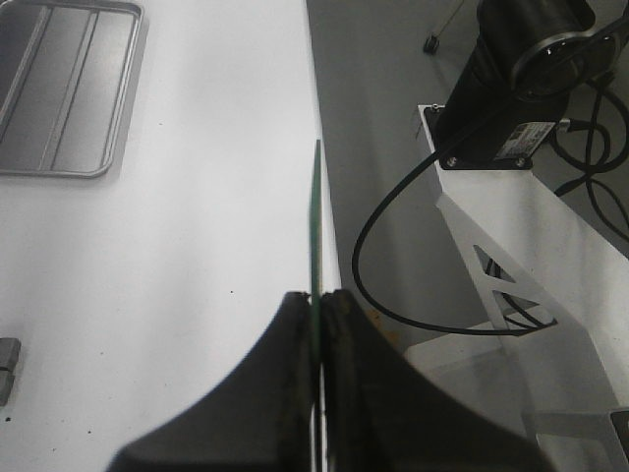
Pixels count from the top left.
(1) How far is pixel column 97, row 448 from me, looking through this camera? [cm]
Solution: 29.0 centimetres.
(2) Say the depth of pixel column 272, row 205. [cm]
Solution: 40.9 centimetres.
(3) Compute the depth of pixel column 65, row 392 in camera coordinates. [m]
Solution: 0.304 metres.
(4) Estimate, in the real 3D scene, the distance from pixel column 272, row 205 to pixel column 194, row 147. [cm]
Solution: 9.1 centimetres.
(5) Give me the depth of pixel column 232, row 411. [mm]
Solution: 69 millimetres.
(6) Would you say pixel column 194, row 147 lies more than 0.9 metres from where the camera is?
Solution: Nope.
